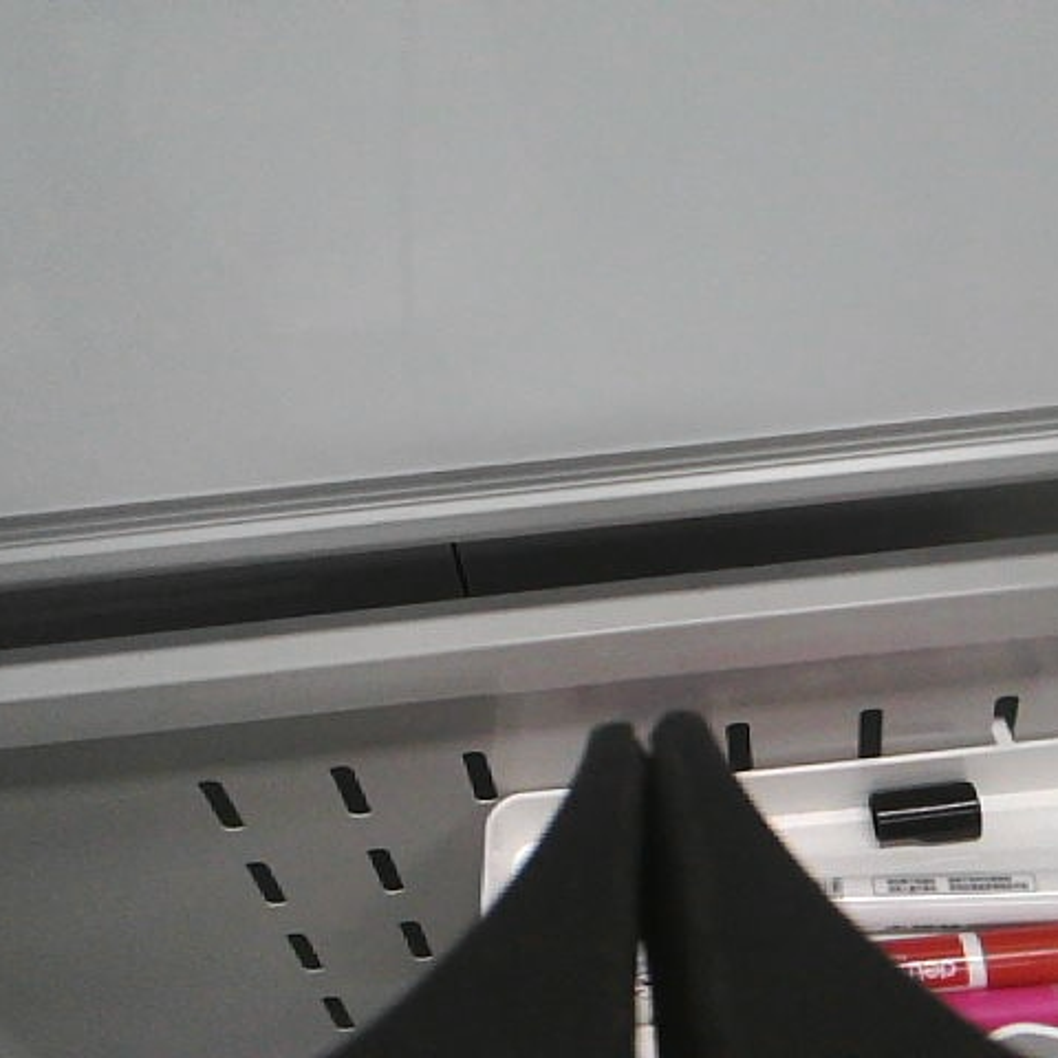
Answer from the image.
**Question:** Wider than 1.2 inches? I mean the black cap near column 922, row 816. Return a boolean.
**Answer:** false

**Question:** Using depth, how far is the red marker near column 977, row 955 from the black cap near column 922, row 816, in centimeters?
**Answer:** 4.4 centimeters

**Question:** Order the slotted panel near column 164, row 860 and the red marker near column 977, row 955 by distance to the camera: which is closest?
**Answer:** the red marker

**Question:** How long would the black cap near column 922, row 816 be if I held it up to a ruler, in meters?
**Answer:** 0.032 meters

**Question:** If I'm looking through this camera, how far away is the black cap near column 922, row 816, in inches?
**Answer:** 12.7 inches

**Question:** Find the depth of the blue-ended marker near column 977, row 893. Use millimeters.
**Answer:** 303 millimeters

